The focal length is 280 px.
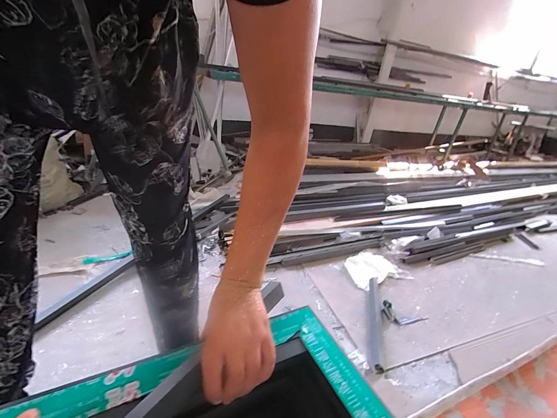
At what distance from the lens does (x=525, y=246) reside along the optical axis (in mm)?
1671

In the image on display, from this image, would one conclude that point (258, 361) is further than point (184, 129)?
No

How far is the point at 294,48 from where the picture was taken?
0.252 metres

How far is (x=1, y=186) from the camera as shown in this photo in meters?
0.406

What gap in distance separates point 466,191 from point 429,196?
14.82 inches

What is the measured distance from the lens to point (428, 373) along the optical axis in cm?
81.5

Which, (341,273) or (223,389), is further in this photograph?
(341,273)

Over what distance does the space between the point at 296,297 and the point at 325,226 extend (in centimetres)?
49.3

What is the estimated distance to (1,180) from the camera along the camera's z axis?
0.406m

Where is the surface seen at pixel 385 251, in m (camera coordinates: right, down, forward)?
(0.517, 0.207, 1.347)

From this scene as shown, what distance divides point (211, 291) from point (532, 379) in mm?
1047

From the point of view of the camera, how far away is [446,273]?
1270mm

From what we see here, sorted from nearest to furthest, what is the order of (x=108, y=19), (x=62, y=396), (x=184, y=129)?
(x=62, y=396) → (x=108, y=19) → (x=184, y=129)

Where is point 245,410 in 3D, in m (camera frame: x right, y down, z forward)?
(-0.052, 0.322, 0.445)

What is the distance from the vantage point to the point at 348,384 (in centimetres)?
34.5

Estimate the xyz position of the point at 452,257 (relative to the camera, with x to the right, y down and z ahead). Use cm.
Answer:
(88.5, 24.6, 141.4)

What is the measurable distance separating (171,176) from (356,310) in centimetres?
80.4

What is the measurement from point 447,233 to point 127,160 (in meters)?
1.604

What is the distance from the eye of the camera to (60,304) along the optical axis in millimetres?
902

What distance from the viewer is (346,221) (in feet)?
5.002

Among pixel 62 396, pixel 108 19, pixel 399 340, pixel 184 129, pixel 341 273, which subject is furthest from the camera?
pixel 341 273

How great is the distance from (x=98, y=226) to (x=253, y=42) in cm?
134.6

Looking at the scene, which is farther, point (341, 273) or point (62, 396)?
point (341, 273)
